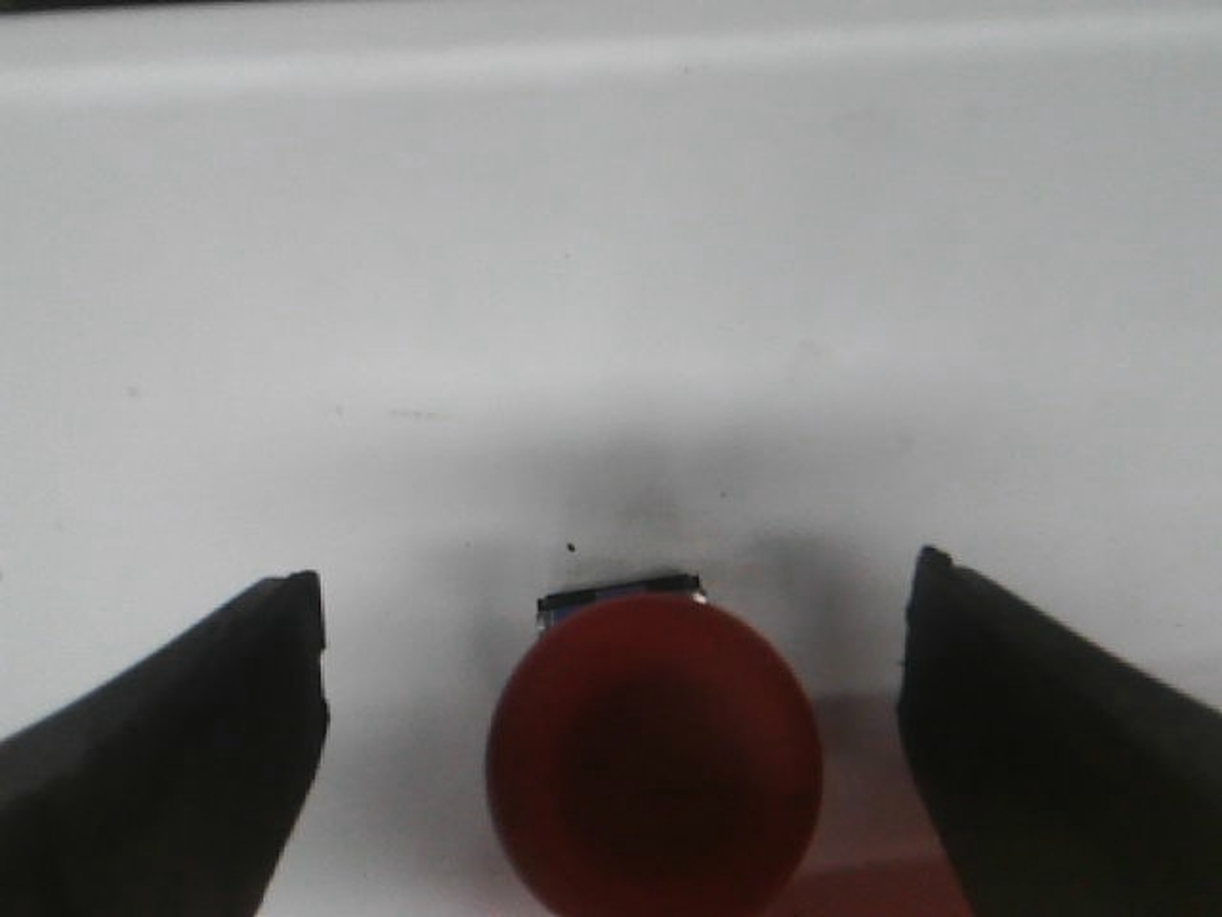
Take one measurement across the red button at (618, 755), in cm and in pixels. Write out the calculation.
True size: about 3.9 cm
Opposite edges: (487, 755), (820, 755)
Size in the image = 820 - 487 = 333 px
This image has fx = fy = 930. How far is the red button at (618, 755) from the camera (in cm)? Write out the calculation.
Depth = focal length * true size / size in the image = 930 * 3.9 / 333 = 10.9 cm
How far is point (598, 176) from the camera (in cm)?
20.3
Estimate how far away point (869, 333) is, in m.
0.20
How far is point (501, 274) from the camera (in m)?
0.20
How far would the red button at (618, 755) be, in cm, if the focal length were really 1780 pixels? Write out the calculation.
Depth = focal length * true size / size in the image = 1780 * 3.9 / 333 = 20.8 cm
